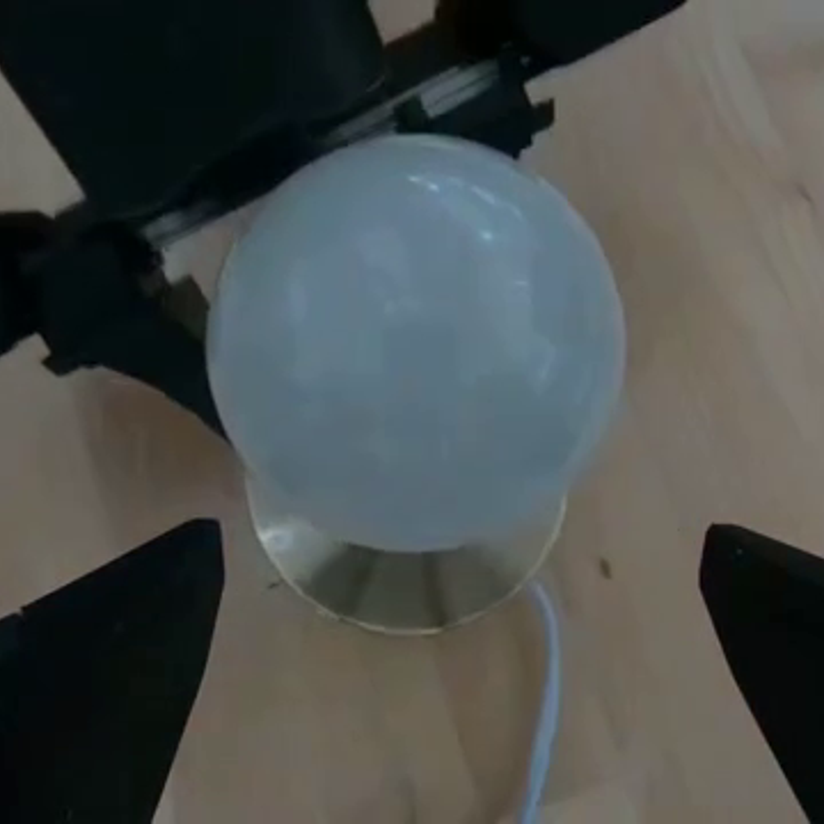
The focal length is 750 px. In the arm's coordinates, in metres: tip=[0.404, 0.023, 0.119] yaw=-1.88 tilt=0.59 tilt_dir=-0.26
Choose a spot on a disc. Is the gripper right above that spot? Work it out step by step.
Disc: pixel (401, 593)
Going straight down, the gripper lands at: (464, 543)
Gap right in the image ≈ -0.011 m
Gap up in the image ≈ -0.008 m
Image right, in the arm's axes = (cos(yaw), sin(yaw)) = (cos(-1.88), sin(-1.88)) = (-0.304, -0.953)
Image up, in the arm's axes = (-sin(yaw), cos(yaw)) = (0.953, -0.304)
Move = gap right × image right + gap up × image up = -0.011 × (-0.304, -0.953) + (-0.008) × (0.953, -0.304) = (-0.004, 0.013) m
New position = tip + move = (0.404, 0.023) + (-0.004, 0.013) = (0.400, 0.036) m
Length of the move = √((-0.004)² + 0.013²) = 0.014 m
Lined up (within 0.02 m)? 0.014 < 0.02, so yes
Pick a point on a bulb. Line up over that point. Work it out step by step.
Bulb: pixel (417, 330)
Going straight down, the gripper lands at: (464, 543)
Gap right in the image ≈ -0.006 m
Gap up in the image ≈ 0.026 m
Image right, in the arm's axes = (cos(yaw), sin(yaw)) = (cos(-1.88), sin(-1.88)) = (-0.304, -0.953)
Image up, in the arm's axes = (-sin(yaw), cos(yaw)) = (0.953, -0.304)
Move = gap right × image right + gap up × image up = -0.006 × (-0.304, -0.953) + 0.026 × (0.953, -0.304) = (0.027, -0.002) m
New position = tip + move = (0.404, 0.023) + (0.027, -0.002) = (0.431, 0.021) m
Length of the move = √(0.027² + (-0.002)²) = 0.027 m
Already lined up (within 0.02 m)? 0.027 ≥ 0.02, so no
